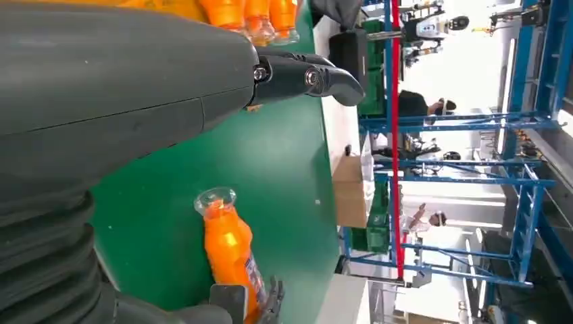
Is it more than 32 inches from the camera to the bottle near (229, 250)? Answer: no
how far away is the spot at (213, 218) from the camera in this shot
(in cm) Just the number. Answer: 40.9
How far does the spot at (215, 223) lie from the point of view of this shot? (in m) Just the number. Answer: 0.409
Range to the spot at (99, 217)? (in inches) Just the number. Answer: 11.8
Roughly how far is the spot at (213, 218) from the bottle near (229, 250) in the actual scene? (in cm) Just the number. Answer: 5.1
